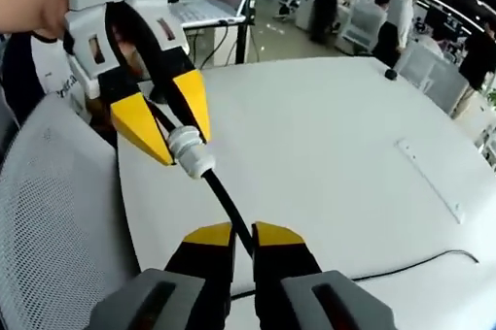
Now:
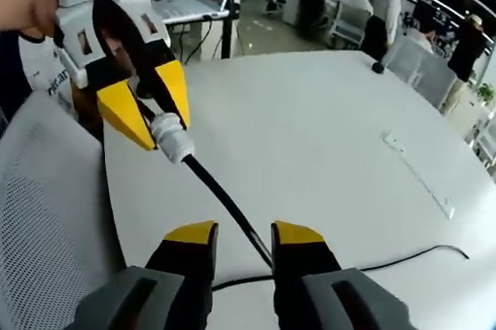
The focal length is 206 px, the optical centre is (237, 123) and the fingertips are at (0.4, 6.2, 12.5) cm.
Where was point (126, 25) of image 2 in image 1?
[142, 30]
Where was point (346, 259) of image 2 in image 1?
[358, 266]
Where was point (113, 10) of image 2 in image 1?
[127, 14]
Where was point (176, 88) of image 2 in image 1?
[195, 101]
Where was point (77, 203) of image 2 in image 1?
[90, 209]
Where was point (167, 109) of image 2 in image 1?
[186, 121]
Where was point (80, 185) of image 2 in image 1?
[93, 191]
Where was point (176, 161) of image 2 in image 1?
[195, 177]
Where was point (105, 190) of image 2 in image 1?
[119, 195]
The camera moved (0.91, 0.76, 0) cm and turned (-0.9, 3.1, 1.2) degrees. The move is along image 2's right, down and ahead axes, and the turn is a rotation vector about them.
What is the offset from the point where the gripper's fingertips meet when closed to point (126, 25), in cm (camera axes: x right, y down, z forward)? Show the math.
In image 1: (142, 30)
Lens distortion: too large to triangulate
Estimated depth ≈ 14.3 cm
Right of the camera ≈ -9.5 cm
Down from the camera ≈ -8.4 cm
Offset = (right, down, depth) - fingertips = (-9.5, -8.4, 14.3) - (0.4, 6.2, 12.5) = (-9.9, -14.6, 1.8) cm
Between the fingers? no
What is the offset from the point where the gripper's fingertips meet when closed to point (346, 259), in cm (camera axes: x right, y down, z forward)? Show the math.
In image 1: (358, 266)
Lens distortion: too large to triangulate
Estimated depth ≈ 21.6 cm
Right of the camera ≈ 15.5 cm
Down from the camera ≈ 19.4 cm
Offset = (right, down, depth) - fingertips = (15.5, 19.4, 21.6) - (0.4, 6.2, 12.5) = (15.1, 13.2, 9.1) cm
Between the fingers? no
